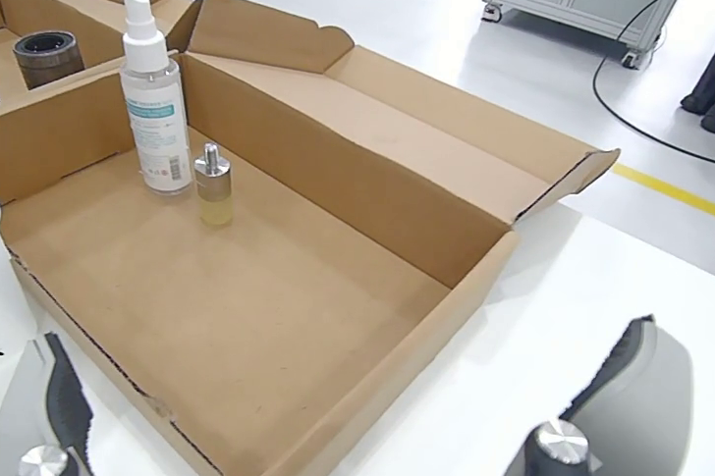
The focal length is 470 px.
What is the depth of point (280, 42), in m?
0.480
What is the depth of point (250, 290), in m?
0.322
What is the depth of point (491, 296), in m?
0.340
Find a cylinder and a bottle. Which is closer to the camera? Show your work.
Cylinder: at (50, 57), depth: about 37.5 cm
Bottle: at (153, 98), depth: about 31.8 cm
Depths: 31.8 < 37.5
Answer: bottle
